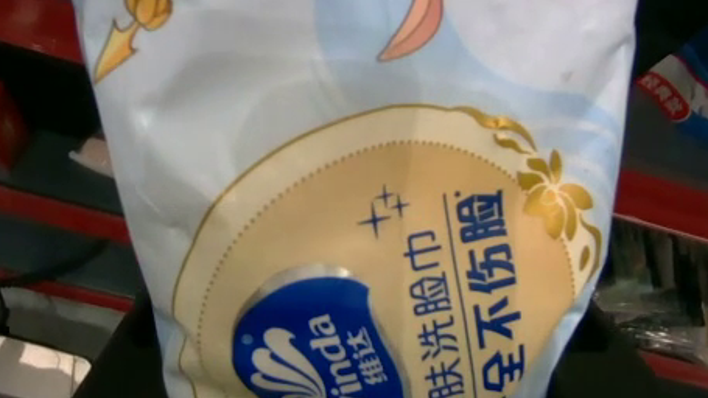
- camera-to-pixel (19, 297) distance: 1.008 m
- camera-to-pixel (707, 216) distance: 0.414 m
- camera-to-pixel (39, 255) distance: 0.971 m
